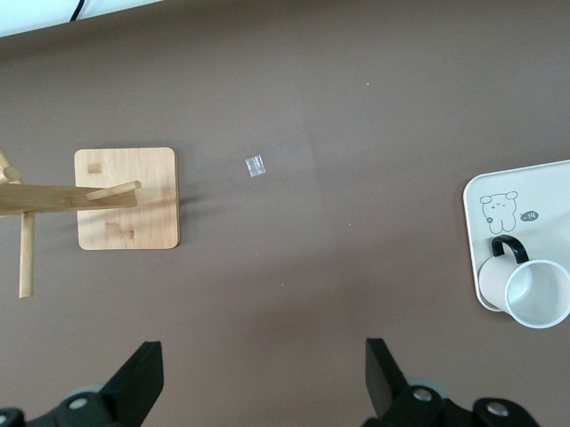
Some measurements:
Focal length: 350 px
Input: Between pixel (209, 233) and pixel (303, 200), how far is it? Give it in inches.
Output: ~6.2 in
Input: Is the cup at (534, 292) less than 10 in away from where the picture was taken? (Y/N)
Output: N
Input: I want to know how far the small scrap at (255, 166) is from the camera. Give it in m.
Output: ~0.540 m
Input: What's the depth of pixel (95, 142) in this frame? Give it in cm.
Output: ~54.2 cm
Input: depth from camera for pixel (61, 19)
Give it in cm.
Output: ~53.4 cm
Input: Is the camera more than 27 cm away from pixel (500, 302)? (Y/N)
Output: Y
